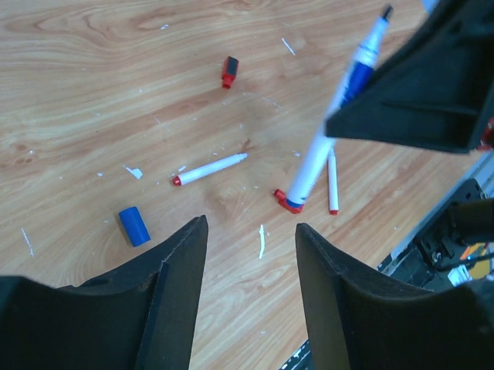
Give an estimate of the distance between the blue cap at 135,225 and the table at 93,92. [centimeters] Around 12.4 centimeters
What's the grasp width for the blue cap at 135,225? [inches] Around 0.6 inches
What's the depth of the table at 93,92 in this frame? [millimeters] Around 262 millimeters
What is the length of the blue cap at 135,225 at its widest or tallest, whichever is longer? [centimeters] Around 3.1 centimeters
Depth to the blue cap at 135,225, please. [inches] Around 9.5 inches
